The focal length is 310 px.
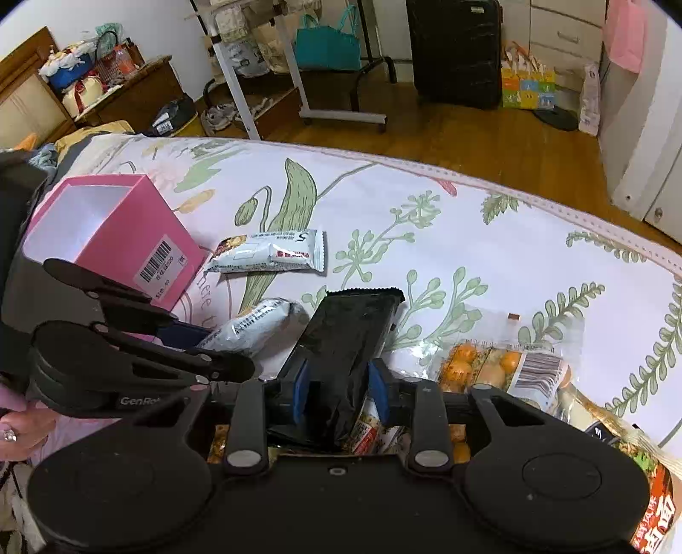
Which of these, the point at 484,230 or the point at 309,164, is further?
the point at 309,164

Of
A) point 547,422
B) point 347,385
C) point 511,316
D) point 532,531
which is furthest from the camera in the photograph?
point 511,316

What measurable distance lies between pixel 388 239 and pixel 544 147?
3.651 feet

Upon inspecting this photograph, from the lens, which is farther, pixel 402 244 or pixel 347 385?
pixel 402 244

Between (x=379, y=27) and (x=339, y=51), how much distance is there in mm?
247

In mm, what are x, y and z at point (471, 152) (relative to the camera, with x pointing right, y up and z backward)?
(463, 492, -958)

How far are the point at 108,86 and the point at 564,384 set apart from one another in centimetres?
158.9

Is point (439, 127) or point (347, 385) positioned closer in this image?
point (347, 385)

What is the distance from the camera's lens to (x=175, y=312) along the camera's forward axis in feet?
0.886

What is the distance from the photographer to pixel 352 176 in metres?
0.326

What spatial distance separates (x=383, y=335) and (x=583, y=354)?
0.154 m

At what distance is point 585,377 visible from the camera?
6.47 inches

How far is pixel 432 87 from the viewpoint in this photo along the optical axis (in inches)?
43.43

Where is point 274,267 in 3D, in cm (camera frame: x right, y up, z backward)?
(-5.2, 2.3, -25.8)

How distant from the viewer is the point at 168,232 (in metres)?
0.245

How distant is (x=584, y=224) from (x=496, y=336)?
0.566 ft

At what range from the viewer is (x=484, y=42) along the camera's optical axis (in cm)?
81.9

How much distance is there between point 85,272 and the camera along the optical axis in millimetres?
159

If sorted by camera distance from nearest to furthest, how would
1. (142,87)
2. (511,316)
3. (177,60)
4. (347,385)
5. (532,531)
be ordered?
(532,531) < (347,385) < (511,316) < (142,87) < (177,60)

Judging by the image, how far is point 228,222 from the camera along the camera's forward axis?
0.314 meters

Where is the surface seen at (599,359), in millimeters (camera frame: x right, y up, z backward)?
(186, -46, -167)

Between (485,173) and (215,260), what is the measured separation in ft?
3.086

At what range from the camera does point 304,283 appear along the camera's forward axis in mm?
255
